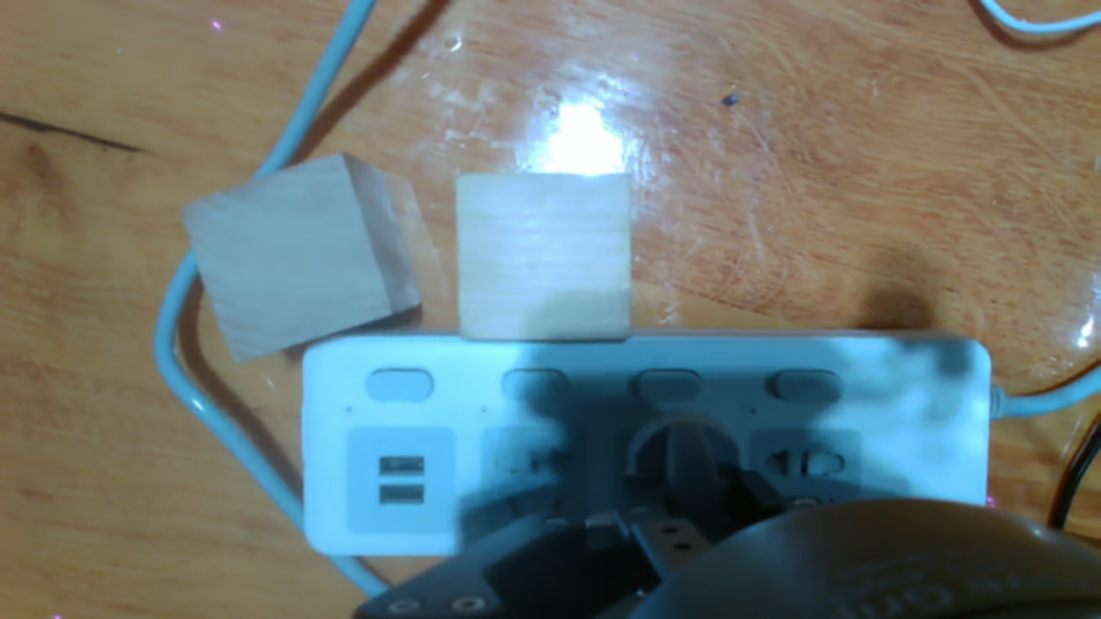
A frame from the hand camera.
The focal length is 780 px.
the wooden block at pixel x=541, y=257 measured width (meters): 0.049
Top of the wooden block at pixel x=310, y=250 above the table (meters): 0.050
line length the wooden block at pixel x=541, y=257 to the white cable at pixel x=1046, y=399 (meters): 0.184
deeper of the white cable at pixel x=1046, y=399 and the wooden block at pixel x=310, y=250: white cable
